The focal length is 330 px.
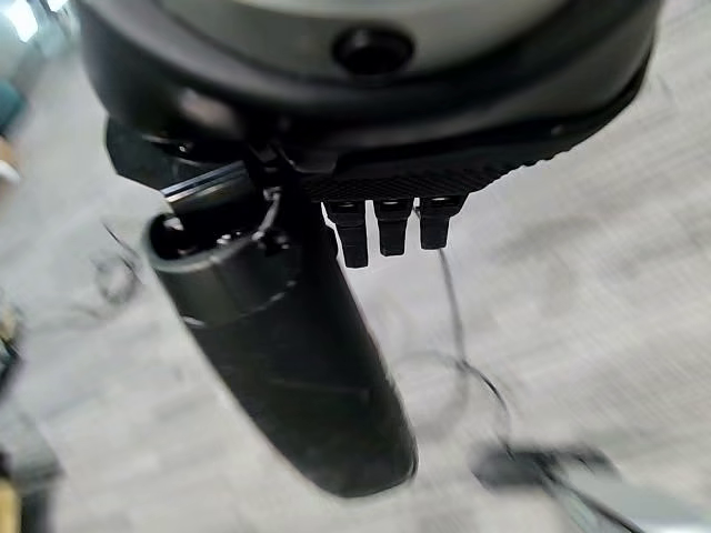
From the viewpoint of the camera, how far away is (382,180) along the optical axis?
6.8cm

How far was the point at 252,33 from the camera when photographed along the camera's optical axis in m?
0.041

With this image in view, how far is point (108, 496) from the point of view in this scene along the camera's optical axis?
0.957 m

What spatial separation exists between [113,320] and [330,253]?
52.74 inches

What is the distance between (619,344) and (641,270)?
130 mm

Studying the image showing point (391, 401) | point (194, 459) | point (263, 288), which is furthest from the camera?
point (194, 459)

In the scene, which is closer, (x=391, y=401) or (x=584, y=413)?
(x=391, y=401)

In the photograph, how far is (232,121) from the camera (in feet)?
0.163

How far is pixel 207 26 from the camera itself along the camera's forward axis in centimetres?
4.1

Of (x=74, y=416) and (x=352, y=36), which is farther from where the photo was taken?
(x=74, y=416)

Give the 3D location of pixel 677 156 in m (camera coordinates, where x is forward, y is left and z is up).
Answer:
(0.560, -0.546, 0.206)

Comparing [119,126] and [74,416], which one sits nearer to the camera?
[119,126]

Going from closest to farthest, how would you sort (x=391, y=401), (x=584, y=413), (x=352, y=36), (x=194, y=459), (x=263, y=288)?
(x=352, y=36) → (x=263, y=288) → (x=391, y=401) → (x=584, y=413) → (x=194, y=459)

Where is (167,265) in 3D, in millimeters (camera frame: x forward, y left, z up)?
(61, 34, 2)

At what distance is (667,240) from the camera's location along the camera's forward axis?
0.549 m

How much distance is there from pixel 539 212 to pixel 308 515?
2.519 feet

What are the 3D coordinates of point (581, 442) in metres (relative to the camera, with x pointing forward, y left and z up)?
(0.550, -0.375, -0.272)

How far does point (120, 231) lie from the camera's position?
1.244 meters

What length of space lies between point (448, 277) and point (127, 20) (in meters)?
0.665

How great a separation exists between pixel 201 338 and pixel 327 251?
0.031 meters

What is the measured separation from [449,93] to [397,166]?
0.67 inches

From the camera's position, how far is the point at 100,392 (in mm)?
1080

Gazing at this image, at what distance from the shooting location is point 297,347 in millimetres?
71
